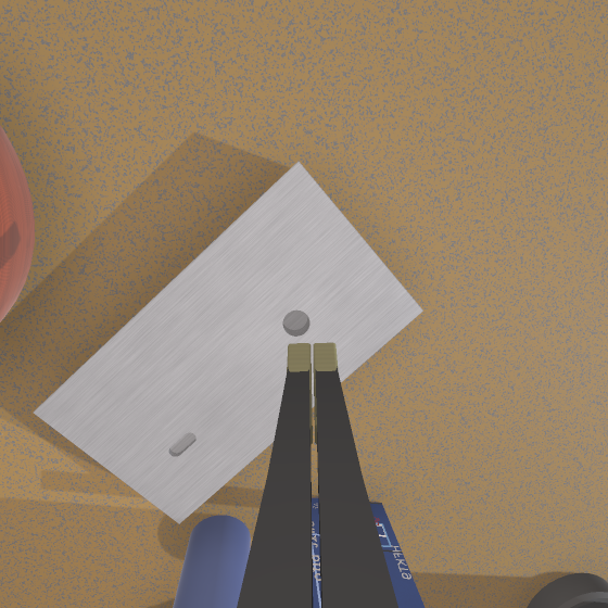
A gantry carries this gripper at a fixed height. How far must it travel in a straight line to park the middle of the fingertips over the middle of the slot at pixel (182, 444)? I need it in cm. 11 cm
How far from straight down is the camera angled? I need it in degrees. 14 degrees
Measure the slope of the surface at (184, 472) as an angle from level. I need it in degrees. 0 degrees
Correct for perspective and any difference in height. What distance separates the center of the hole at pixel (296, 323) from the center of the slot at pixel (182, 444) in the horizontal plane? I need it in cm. 10 cm
